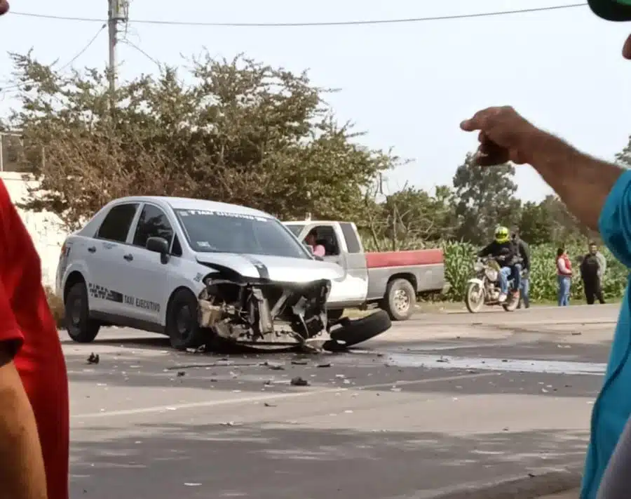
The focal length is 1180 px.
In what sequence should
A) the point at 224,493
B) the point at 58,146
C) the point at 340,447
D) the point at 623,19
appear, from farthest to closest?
1. the point at 58,146
2. the point at 340,447
3. the point at 224,493
4. the point at 623,19

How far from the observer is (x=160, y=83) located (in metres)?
30.7

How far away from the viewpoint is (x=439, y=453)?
7.35 meters

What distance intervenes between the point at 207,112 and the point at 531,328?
43.7 ft

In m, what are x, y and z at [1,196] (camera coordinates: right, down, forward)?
(-0.53, -0.09, 1.99)

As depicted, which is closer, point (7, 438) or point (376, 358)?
point (7, 438)

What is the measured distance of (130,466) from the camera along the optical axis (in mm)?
6836

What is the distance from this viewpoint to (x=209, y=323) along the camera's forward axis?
530 inches

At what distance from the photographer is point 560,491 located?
614 cm

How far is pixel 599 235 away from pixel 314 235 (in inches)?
827

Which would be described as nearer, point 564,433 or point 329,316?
point 564,433

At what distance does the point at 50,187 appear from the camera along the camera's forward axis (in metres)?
28.5

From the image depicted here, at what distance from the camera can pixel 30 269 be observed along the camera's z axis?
210cm

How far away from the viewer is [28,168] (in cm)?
3147

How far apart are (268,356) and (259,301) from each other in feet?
2.23

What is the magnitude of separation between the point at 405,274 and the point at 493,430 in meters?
16.9

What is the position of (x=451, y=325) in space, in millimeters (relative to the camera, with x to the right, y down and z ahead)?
(2271, 1273, 19703)

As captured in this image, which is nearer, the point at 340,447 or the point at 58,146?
the point at 340,447

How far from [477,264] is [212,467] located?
20.4m

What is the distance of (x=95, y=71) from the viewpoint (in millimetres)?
31328

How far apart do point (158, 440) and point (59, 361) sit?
5.73m

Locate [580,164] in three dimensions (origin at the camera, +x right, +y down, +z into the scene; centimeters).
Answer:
(51, -16, 226)

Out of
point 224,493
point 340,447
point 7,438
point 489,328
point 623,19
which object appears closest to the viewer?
point 7,438
